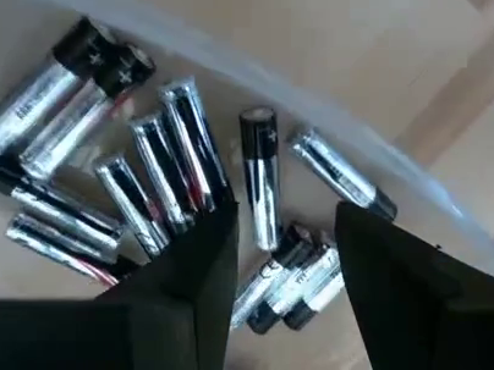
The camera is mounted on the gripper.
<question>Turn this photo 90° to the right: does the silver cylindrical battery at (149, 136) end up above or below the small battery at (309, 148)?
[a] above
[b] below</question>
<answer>[a] above</answer>
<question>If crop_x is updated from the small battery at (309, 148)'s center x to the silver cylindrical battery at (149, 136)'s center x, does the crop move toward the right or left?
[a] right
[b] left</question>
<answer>[b] left</answer>
